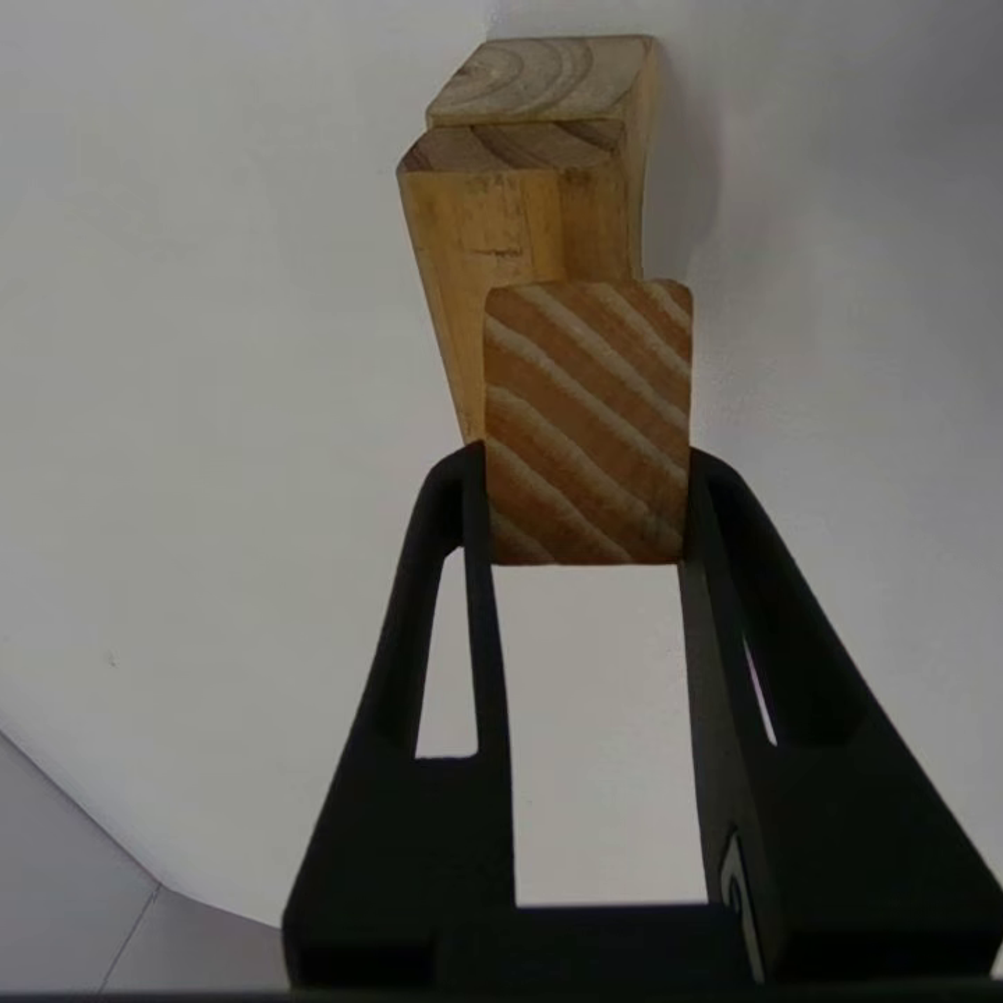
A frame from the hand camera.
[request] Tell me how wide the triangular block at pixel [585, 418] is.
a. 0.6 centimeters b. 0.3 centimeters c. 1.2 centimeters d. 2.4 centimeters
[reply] d. 2.4 centimeters
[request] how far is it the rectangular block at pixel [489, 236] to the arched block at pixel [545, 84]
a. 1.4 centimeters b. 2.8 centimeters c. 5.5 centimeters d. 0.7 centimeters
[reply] b. 2.8 centimeters
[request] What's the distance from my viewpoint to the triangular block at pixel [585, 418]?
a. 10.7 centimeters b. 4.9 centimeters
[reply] a. 10.7 centimeters
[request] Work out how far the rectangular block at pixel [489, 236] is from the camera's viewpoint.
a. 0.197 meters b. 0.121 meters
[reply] b. 0.121 meters
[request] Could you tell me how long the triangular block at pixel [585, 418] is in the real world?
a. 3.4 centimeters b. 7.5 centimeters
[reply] a. 3.4 centimeters
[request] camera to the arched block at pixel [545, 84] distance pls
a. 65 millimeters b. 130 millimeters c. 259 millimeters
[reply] b. 130 millimeters
